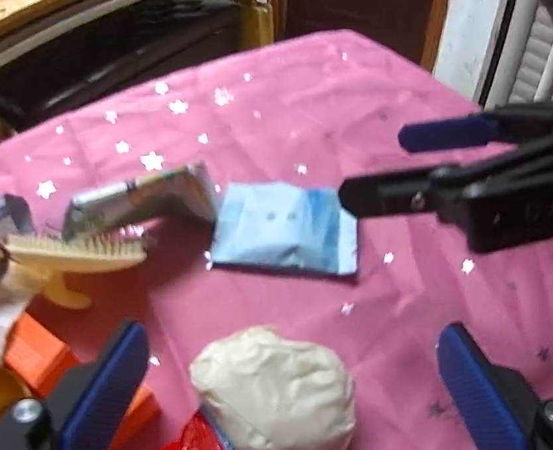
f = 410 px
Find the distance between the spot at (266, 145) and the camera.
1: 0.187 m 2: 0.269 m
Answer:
2
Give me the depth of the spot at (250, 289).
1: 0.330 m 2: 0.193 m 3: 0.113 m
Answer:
2
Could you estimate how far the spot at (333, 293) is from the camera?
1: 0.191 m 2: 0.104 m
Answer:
1
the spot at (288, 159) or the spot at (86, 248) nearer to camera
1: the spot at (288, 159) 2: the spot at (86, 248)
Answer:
2
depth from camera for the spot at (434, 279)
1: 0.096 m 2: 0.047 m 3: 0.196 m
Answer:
3
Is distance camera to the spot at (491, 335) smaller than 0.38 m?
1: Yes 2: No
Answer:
1
